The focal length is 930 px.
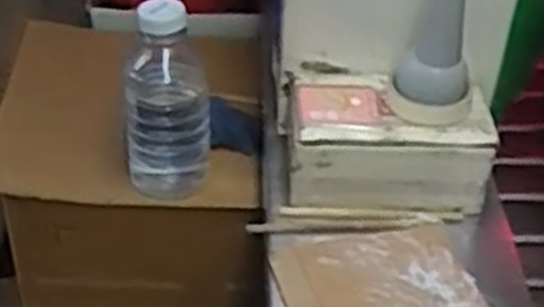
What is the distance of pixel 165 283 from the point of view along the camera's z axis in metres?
1.167

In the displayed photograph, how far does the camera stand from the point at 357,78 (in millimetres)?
986

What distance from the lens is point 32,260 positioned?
1.153 m

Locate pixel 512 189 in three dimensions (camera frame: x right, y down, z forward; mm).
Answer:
(276, 41, 1070)

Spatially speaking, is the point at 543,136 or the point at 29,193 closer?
the point at 29,193

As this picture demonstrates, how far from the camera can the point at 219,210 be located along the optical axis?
1076 mm

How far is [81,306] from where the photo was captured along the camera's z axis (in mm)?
1202

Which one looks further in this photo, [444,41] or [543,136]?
[543,136]

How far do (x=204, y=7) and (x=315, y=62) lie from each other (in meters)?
0.407

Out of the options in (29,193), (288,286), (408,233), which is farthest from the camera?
(29,193)

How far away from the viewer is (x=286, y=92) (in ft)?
3.363

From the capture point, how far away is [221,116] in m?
1.163

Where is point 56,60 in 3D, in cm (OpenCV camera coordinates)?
(-30.0, -12.9, 128.7)

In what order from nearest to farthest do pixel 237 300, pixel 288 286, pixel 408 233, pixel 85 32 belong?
pixel 288 286 < pixel 408 233 < pixel 237 300 < pixel 85 32

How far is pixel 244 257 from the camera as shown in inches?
44.44

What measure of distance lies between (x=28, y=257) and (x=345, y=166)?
45.8cm

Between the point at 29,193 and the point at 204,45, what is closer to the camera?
the point at 29,193

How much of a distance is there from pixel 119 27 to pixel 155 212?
0.362m

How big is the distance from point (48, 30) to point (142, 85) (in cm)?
39.2

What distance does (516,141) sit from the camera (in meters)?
1.189

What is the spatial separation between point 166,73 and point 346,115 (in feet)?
0.722

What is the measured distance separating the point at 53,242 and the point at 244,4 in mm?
456

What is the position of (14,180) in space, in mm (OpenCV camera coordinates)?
(-312, 33, 1123)
